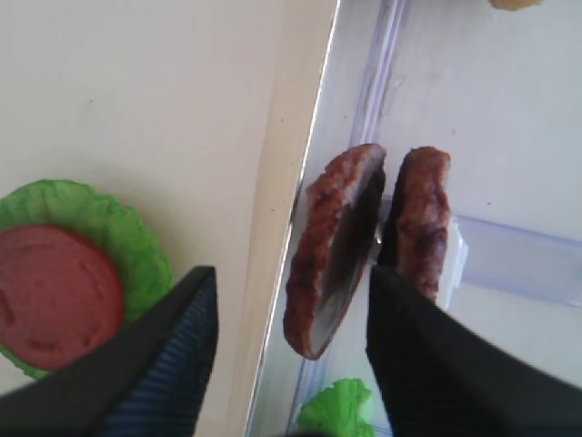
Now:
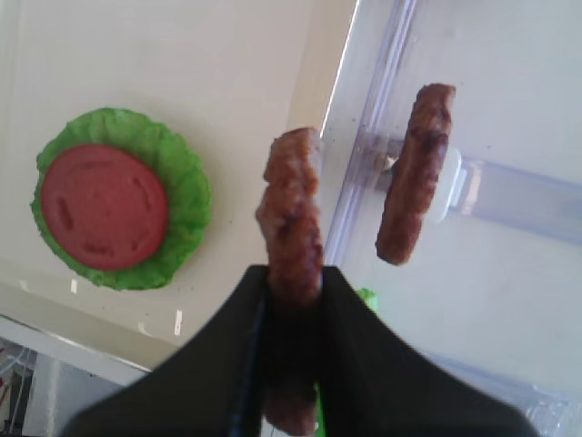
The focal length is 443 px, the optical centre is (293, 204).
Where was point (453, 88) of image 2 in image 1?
[447, 157]
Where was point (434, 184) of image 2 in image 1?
[434, 293]
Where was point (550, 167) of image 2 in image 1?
[564, 225]
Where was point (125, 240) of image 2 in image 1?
[74, 334]
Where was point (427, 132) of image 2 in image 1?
[421, 227]
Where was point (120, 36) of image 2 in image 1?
[58, 95]
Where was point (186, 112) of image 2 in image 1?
[140, 177]
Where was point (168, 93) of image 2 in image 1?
[118, 156]
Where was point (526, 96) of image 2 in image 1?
[530, 144]
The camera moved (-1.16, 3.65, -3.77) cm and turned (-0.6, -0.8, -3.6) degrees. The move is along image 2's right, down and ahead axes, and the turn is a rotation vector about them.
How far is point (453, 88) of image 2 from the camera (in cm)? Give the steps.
Match in image 1: (447, 157)
Lens distortion: small
With the camera's turn undone = (447, 157) rotated by (0.6, 0.8, 3.6) degrees = (457, 162)
Disparity in y = 162 - 88 = 74 px
Pixels from centre = 162 - 204 = -42 px
Depth = (focal length * move down - pixels from centre * move ahead) / disparity = (443 * 3.65 - (-42) * (-3.77)) / 74 = (1616.95 - 158.34) / 74 = 1458.61 / 74 = 19.7 cm
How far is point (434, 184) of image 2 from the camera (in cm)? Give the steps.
Match in image 1: (434, 293)
Lens distortion: small
With the camera's turn undone = (434, 293) rotated by (0.6, 0.8, 3.6) degrees = (435, 297)
Disparity in y = 297 - 184 = 113 px
Pixels from centre = 297 - 204 = 93 px
Depth = (focal length * move down - pixels from centre * move ahead) / disparity = (443 * 3.65 - 93 * (-3.77)) / 113 = (1616.95 - (-350.61)) / 113 = 1967.56 / 113 = 17.4 cm
